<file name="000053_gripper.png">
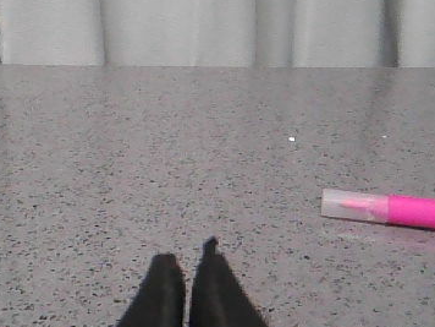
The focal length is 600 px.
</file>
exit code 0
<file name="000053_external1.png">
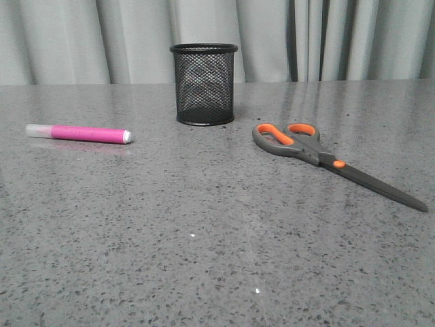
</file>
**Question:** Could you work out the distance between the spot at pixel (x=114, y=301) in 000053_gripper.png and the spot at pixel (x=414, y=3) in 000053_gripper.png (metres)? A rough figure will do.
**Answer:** 0.50 meters

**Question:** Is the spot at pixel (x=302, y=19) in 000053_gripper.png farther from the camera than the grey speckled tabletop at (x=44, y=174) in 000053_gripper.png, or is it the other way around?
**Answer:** the spot at pixel (x=302, y=19) in 000053_gripper.png

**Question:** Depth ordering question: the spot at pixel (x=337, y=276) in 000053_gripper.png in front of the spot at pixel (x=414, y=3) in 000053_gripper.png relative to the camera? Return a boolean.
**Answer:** true

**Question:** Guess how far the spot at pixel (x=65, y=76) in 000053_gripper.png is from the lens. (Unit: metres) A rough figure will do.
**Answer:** 0.58 meters

